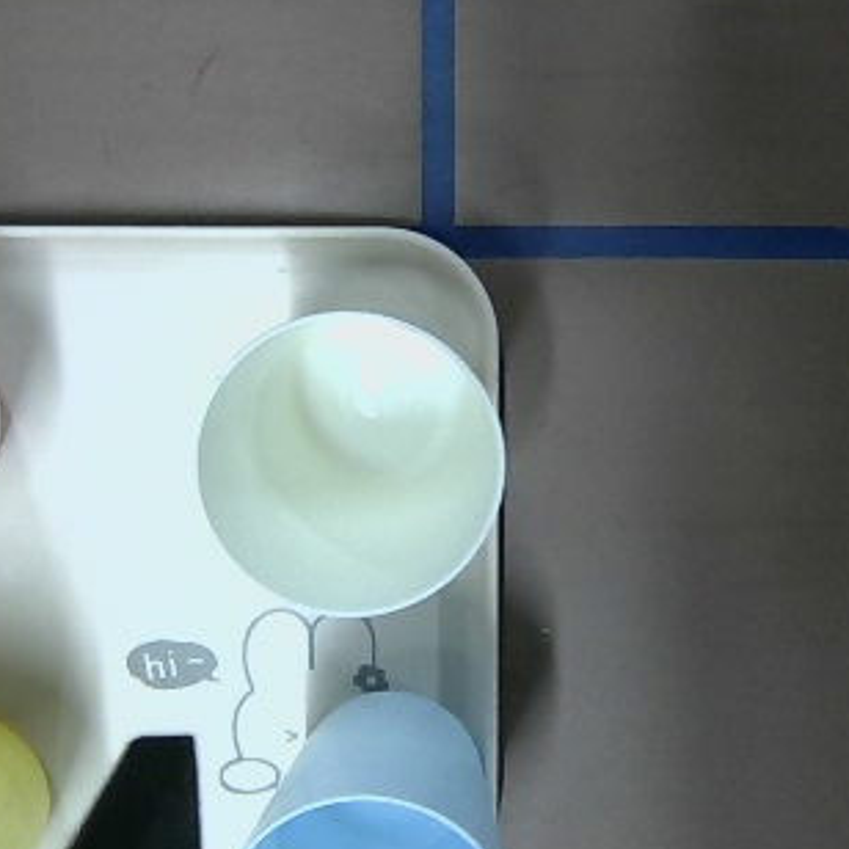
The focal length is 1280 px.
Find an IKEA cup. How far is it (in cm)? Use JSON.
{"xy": [373, 847], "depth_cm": 40.8}
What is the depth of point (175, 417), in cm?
39.3
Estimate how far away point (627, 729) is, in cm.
41.1
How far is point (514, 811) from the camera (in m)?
0.416
